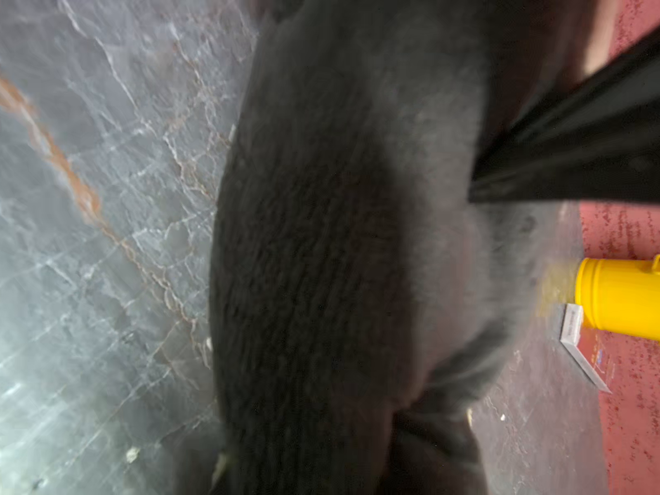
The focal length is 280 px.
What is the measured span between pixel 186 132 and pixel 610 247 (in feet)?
1.84

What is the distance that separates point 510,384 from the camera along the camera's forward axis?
273 millimetres

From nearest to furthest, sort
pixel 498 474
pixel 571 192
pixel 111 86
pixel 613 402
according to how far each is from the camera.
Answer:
pixel 571 192
pixel 111 86
pixel 498 474
pixel 613 402

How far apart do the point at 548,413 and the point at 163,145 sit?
1.413 feet

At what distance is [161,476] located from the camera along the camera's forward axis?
10.3 cm

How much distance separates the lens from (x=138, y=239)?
9.8 centimetres

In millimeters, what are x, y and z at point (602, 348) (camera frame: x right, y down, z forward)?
(371, 129, 404)

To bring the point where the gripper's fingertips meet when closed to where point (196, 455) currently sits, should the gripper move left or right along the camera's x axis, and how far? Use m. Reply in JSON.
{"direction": "left", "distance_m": 0.049}

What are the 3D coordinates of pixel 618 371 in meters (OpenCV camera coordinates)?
(0.449, 0.180, 0.463)

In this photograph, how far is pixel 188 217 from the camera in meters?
0.11

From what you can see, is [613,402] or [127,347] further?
[613,402]

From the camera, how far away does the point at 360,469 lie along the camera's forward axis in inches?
2.30

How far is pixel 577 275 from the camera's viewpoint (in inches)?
15.25

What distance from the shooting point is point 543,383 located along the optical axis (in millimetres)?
317

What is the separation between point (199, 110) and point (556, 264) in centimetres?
40.1

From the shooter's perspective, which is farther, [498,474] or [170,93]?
[498,474]

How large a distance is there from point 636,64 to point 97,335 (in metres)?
0.16

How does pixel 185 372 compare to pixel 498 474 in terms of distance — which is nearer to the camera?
pixel 185 372

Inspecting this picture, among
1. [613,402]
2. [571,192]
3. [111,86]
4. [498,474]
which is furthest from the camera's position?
[613,402]

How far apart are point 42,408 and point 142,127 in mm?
94

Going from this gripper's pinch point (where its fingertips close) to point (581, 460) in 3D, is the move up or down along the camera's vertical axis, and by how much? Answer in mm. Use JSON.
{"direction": "down", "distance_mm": 211}

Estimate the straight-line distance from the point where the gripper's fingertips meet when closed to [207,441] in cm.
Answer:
5.5

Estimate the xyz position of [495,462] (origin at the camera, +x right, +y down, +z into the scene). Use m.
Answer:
(0.145, 0.176, 0.256)

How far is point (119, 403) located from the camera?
95 millimetres

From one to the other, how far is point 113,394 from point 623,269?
517 millimetres

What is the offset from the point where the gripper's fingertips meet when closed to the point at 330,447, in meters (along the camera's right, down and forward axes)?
(0.005, -0.011, -0.038)

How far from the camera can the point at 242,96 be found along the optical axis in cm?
12.1
